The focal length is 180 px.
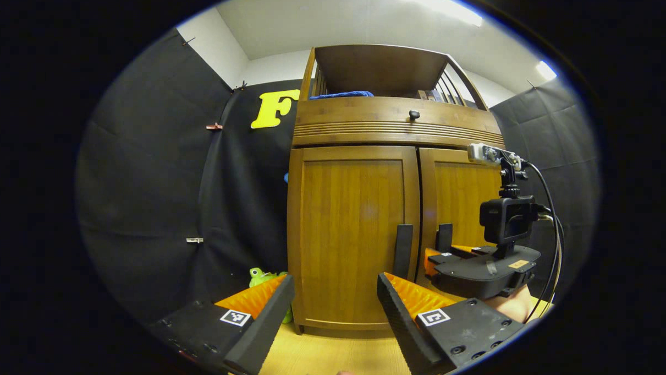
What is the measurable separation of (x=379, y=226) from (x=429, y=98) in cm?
68.9

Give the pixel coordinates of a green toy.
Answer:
(261, 277)

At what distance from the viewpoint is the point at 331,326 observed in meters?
0.337

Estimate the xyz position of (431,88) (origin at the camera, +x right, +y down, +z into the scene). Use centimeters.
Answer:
(53.0, -61.5, 69.6)

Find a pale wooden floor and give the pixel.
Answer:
(335, 356)

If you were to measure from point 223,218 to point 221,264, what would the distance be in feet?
1.048

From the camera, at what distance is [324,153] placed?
1.278 ft

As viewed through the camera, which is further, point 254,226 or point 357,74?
point 254,226

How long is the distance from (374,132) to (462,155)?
227 millimetres

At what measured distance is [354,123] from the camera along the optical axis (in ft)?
1.293

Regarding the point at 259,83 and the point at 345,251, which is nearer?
the point at 345,251

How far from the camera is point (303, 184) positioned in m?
0.387

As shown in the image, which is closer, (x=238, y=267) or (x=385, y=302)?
(x=385, y=302)

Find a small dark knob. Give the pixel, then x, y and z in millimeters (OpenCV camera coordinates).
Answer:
(414,114), at (191, -197, 352)

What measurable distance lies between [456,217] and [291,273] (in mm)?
409

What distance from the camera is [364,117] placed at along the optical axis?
39.3cm

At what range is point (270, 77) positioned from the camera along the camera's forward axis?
1043 millimetres

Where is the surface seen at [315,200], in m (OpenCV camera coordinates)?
(-0.038, 0.031, 0.381)

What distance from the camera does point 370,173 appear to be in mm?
374

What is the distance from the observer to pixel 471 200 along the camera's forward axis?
320mm
